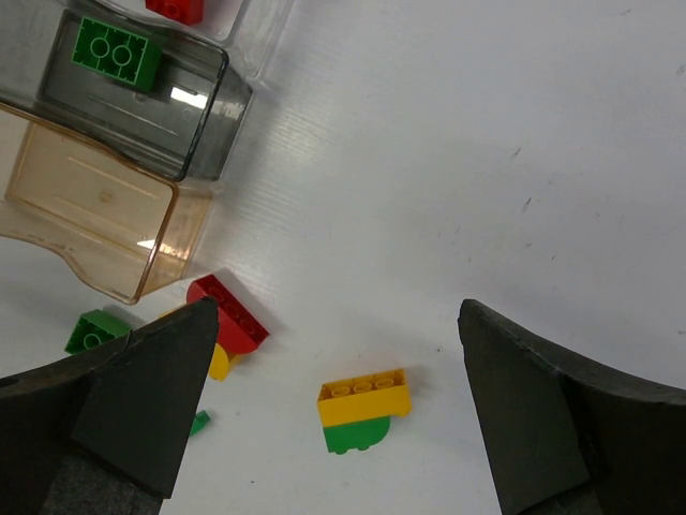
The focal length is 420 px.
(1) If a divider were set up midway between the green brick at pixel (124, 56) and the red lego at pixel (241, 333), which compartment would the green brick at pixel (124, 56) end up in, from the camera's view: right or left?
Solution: Left
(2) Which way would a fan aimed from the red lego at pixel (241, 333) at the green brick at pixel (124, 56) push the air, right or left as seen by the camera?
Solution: Left
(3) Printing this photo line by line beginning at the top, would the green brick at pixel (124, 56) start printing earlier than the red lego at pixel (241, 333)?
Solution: Yes
